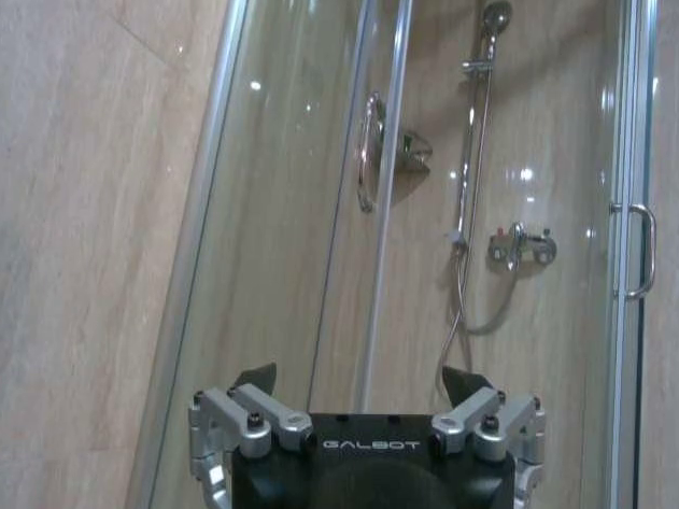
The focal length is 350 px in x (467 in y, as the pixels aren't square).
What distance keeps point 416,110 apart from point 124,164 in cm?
100.2

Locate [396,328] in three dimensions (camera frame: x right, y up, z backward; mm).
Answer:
(185, -185, -1164)

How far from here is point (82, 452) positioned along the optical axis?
1.747ft

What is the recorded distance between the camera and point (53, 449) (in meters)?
0.504

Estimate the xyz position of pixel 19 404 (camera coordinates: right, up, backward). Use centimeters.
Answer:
(-43.0, -15.1, -47.4)

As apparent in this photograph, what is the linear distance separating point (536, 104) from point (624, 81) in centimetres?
40.4

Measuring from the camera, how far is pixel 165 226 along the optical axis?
0.641 metres

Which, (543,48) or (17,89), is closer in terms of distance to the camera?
(17,89)

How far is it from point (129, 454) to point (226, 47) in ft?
1.990

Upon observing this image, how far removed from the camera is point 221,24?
0.749 m

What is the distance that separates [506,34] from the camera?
120.7cm

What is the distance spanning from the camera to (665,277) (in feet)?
2.881

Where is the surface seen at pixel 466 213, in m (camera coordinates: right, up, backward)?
(0.407, 0.098, -1.137)

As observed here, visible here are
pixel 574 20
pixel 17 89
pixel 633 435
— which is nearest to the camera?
pixel 17 89

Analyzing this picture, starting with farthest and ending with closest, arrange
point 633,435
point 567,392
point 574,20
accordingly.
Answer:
point 574,20 > point 567,392 > point 633,435

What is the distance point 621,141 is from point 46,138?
39.44 inches

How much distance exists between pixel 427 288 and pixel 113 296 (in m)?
0.869

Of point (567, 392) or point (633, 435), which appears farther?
point (567, 392)

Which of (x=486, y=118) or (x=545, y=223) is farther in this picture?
(x=486, y=118)

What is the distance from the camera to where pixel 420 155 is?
1.214m

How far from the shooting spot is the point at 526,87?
1140 millimetres

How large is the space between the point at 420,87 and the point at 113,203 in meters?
1.073

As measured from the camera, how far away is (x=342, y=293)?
50.7cm
